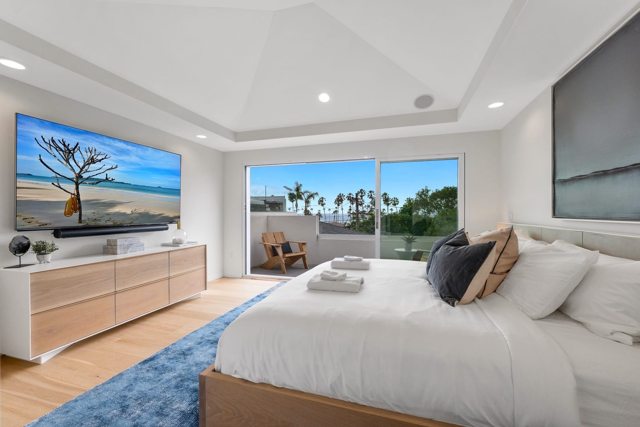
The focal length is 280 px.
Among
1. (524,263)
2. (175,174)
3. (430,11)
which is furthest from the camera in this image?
(175,174)

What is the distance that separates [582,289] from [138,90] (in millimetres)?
3703

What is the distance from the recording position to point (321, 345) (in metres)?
1.29

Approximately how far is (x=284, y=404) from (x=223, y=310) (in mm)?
2286

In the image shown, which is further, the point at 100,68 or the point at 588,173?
the point at 100,68

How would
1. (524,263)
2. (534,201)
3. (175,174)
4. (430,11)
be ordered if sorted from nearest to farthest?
(524,263) < (430,11) < (534,201) < (175,174)

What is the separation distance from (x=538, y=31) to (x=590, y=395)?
75.0 inches

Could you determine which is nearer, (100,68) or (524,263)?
(524,263)

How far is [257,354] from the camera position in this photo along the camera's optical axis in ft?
4.49

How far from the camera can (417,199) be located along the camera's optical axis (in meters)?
4.02

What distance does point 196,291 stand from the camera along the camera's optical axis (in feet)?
12.3

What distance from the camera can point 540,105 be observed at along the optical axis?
2.55 meters

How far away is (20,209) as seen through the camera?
2.31 metres

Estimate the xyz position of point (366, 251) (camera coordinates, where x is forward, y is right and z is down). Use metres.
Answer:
(6.14, 1.01, 0.82)

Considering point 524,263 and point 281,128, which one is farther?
point 281,128

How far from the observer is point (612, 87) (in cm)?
163

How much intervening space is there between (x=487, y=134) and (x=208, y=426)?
13.7ft

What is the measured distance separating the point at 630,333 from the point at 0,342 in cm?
392

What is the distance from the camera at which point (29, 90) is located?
95.2 inches

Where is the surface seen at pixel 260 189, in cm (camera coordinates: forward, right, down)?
(844, -178, -70)

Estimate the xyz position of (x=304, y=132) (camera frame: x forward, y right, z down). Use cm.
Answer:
(395, -21, -113)

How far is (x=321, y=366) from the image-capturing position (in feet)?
4.18

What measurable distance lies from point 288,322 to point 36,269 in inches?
84.1
